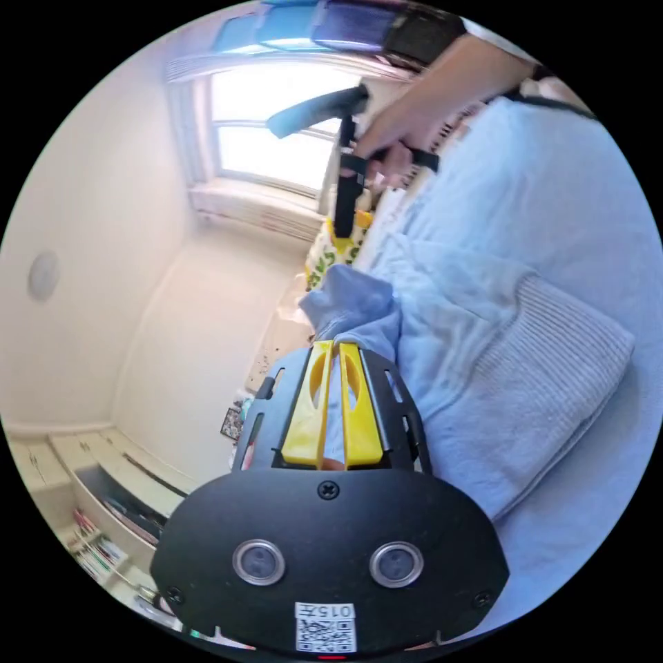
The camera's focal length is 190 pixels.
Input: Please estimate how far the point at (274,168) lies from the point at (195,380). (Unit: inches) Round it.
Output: Roughly 124 inches in a straight line.
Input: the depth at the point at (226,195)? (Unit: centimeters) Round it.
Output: It's 205 centimeters away.
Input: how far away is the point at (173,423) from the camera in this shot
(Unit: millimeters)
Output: Close to 2090 millimeters.
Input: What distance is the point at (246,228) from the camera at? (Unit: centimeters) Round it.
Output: 270 centimeters from the camera.
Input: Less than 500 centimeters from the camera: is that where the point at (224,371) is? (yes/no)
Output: Yes.
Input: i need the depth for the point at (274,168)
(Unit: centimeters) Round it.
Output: Estimated at 196 centimeters.
